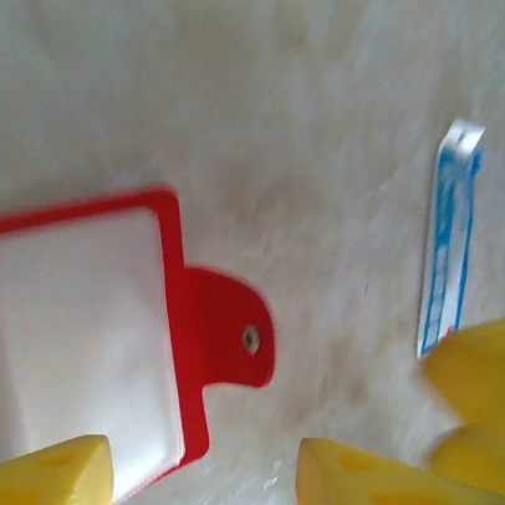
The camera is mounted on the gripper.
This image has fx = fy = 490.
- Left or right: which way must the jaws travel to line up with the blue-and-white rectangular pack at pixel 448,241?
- Pretty sure it's right.
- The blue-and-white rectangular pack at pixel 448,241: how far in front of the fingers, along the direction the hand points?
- About 28.8 cm along the axis.
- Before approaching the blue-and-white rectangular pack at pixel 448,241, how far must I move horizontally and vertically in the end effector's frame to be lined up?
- Shift 19.1 cm to the right and 6.6 cm down.
